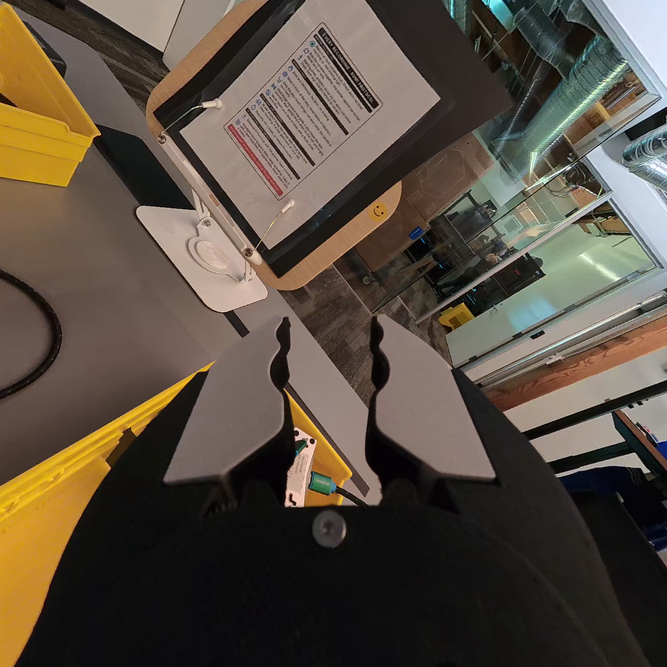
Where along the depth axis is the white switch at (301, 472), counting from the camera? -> roughly 0.309 m
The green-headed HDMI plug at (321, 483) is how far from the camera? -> roughly 0.317 m
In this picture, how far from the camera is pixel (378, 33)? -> roughly 0.343 m
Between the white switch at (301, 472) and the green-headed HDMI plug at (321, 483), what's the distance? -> roughly 0.028 m
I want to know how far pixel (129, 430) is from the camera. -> roughly 0.228 m
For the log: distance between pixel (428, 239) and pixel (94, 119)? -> roughly 4.573 m
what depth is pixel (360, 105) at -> roughly 0.357 m
